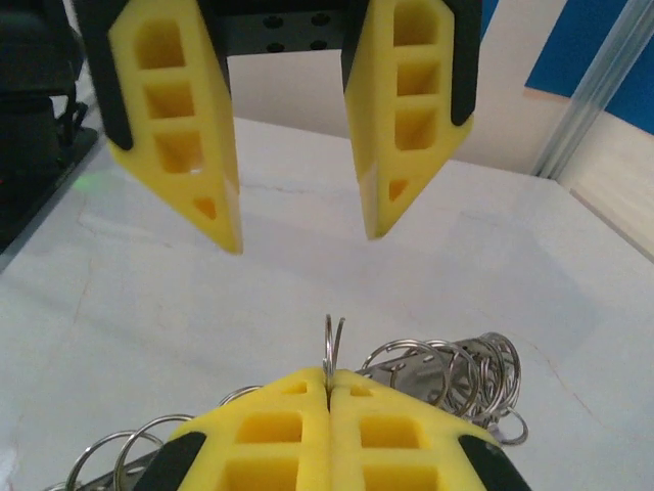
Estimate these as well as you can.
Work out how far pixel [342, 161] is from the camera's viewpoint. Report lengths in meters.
It's about 0.558 meters away.

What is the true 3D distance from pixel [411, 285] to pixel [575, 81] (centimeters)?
About 57.7 centimeters.

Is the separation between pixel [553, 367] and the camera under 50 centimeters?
Yes

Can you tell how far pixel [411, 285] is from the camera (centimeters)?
36.7 centimeters.

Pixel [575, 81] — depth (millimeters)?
Depth: 688 millimeters.

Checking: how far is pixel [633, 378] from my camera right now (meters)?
Maybe 0.336 meters.

